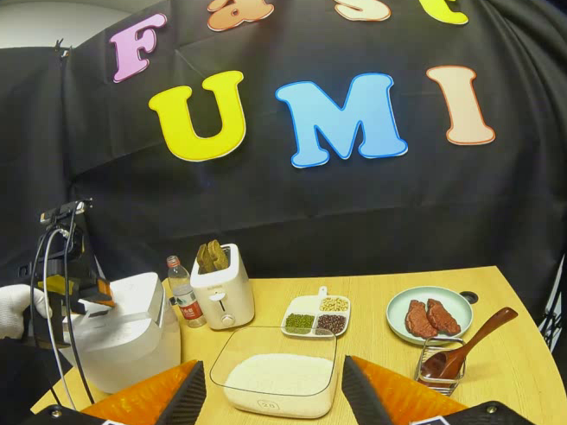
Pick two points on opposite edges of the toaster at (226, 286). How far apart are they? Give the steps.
Physical span ≈ 12.9 cm
Endpoints: (197, 297), (248, 279)
Span in the image = √((248 - 197)² + (297 - 279)²) = 54 px
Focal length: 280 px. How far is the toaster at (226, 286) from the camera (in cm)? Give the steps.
Depth = focal length × physical span / span in the image = 280 × 12.9 / 54 = 66.9 cm
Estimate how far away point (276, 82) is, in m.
0.684
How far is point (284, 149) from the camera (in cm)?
77.2
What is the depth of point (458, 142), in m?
0.636
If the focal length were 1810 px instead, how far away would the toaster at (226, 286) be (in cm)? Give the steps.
Depth = focal length × physical span / span in the image = 1810 × 12.9 / 54 = 432.4 cm
